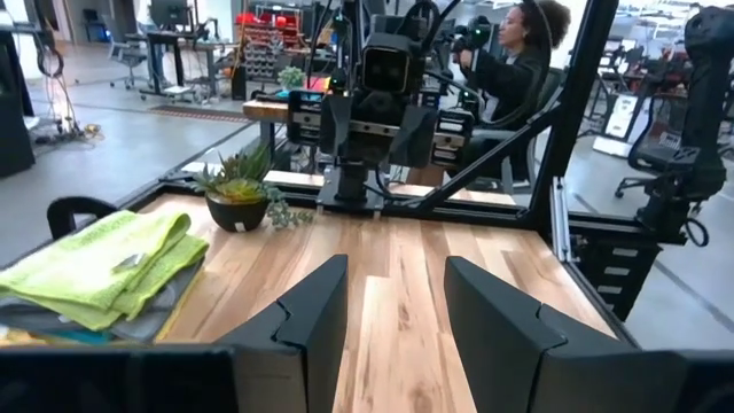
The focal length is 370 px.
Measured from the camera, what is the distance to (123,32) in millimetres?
5217

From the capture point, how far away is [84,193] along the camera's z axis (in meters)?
2.703

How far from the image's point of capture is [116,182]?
2.912 metres

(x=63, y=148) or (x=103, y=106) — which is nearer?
(x=63, y=148)

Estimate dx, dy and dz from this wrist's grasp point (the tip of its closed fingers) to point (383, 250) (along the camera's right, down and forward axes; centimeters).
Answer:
(1.4, 4.9, 51.2)

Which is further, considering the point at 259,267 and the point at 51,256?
the point at 259,267

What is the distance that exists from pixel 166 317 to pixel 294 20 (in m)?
6.128

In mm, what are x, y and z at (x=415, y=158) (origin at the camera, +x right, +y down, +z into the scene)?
(46, -50, 368)

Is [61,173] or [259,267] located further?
[61,173]

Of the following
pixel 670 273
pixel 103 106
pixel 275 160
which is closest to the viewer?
pixel 275 160

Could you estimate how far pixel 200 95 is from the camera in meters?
5.597

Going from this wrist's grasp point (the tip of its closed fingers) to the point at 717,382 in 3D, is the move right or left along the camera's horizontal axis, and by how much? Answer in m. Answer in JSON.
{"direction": "right", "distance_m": 0.023}

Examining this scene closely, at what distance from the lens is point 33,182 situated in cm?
281.2

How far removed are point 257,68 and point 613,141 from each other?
5185mm

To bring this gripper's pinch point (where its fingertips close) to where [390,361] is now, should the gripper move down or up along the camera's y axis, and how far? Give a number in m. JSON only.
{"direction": "down", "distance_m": 0.146}

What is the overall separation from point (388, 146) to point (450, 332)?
24.0 cm

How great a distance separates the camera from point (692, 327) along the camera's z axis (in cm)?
199.6

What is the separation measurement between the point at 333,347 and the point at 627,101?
537.0 cm

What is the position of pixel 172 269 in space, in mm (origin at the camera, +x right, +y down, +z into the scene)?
(-226, 68, 424)

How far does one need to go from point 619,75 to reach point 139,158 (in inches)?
209.69

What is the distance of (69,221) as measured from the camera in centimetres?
59.1

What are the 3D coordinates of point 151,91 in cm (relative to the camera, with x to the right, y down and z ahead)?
(-319.2, -174.0, 540.5)

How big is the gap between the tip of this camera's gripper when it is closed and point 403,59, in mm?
297

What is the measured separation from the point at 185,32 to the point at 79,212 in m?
5.817

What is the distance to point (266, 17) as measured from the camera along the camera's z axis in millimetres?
5643

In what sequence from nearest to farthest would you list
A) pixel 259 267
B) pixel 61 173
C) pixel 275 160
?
1. pixel 259 267
2. pixel 275 160
3. pixel 61 173

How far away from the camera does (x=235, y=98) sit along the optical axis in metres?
5.842
